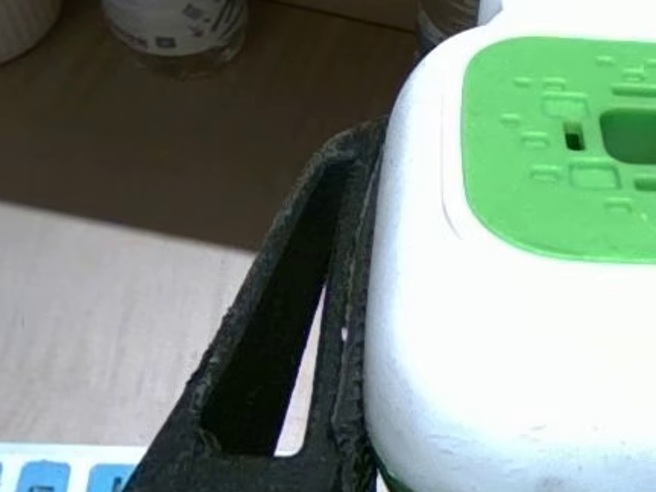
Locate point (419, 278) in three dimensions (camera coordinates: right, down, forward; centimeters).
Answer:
(0.7, 0.3, 7.7)

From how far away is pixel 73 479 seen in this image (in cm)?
40.9

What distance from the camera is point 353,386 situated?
0.084m

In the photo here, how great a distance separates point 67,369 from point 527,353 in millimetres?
411

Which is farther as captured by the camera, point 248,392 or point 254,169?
point 254,169

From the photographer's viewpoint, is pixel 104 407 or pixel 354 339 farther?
pixel 104 407

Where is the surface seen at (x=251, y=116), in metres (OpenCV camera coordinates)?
(-0.037, -0.067, 0.524)

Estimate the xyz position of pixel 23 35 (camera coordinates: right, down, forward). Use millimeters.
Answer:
(-148, -106, 528)

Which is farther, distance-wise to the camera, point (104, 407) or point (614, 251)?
point (104, 407)

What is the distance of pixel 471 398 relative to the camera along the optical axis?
7.1cm

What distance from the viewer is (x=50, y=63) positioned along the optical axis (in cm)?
54.2

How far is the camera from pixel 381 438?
0.258 feet

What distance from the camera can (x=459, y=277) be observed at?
74 mm

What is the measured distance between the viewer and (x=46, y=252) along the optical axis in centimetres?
48.8

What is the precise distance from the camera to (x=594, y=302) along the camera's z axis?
2.79 inches

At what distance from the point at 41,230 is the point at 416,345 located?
0.442 metres

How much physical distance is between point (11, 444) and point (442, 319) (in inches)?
14.67

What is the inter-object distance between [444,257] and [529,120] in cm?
1.7

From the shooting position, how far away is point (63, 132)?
521 mm
